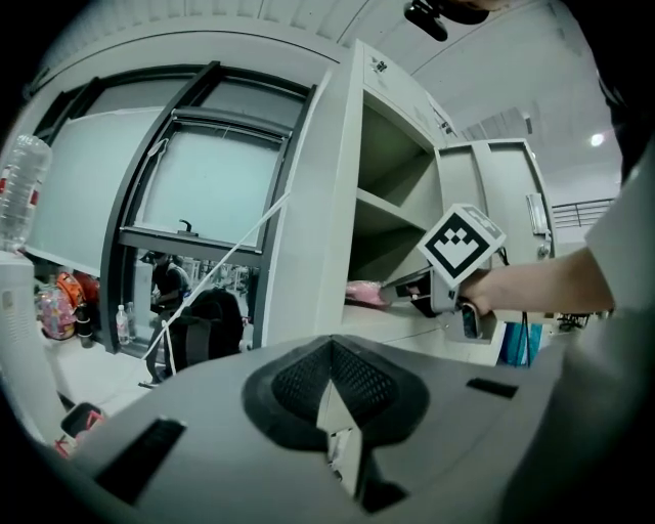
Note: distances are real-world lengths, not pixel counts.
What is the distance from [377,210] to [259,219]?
2.452 ft

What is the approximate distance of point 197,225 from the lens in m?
0.679

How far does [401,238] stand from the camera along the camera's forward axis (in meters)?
0.413

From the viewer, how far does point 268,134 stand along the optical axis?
2.623 feet

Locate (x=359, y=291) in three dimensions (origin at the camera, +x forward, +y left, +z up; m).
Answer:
(0.280, -0.057, -0.057)

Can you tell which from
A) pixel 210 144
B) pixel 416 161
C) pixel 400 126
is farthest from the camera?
pixel 210 144

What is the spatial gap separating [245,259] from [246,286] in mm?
188

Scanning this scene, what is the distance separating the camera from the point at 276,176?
819 millimetres

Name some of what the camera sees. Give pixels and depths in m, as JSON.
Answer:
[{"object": "packet", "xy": [364, 293], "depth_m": 0.277}]

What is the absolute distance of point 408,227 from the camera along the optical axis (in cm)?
39.3

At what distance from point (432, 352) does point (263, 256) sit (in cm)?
79.4

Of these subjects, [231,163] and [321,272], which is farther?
[231,163]

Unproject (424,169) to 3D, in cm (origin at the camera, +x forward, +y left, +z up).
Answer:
(35.7, -26.8, 25.8)

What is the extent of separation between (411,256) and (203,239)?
913 mm

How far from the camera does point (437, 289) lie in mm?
154

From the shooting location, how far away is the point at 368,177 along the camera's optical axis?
52.9cm

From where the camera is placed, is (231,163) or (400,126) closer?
(400,126)

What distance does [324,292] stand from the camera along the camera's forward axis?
154 millimetres
